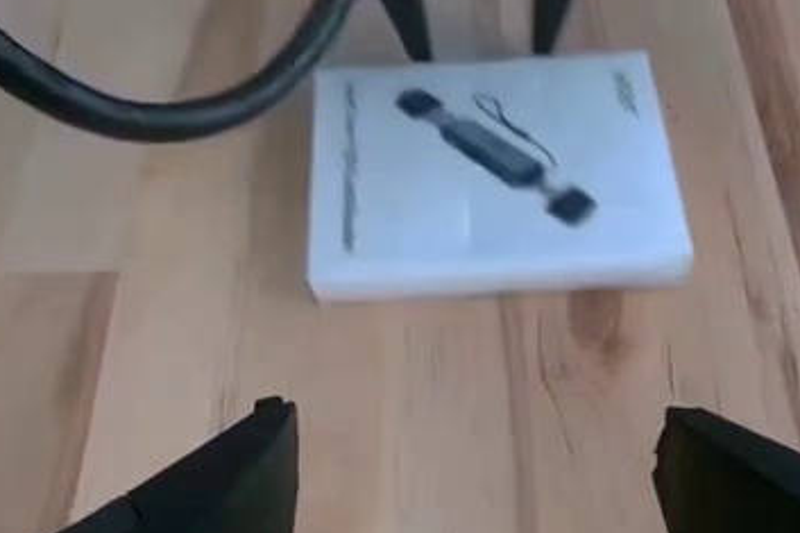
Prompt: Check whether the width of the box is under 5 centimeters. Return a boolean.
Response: false

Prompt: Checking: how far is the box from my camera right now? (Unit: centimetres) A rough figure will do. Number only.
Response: 23

